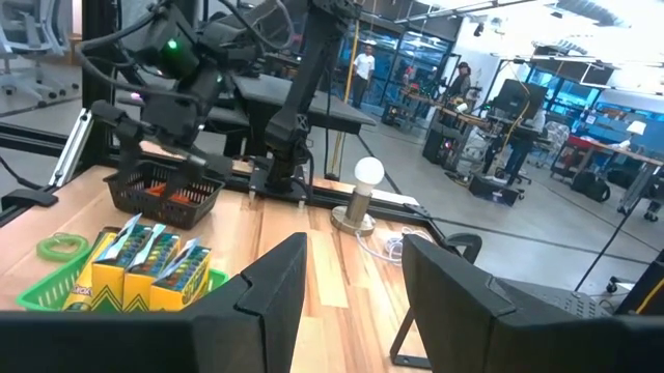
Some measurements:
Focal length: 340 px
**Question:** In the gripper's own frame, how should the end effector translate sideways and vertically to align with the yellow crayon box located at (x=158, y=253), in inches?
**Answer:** The alignment correction needed for the yellow crayon box located at (x=158, y=253) in the tool frame is 6.9 inches left and 4.5 inches down.

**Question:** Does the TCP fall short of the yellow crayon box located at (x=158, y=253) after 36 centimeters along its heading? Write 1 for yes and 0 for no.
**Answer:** 0

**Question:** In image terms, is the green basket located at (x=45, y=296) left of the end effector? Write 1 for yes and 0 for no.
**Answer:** 1

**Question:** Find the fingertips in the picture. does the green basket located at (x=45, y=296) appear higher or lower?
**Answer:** In the picture, the green basket located at (x=45, y=296) appears lower than the fingertips.

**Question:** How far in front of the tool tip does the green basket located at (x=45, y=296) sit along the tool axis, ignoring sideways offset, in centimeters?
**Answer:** The green basket located at (x=45, y=296) is 16.0 centimeters ahead.

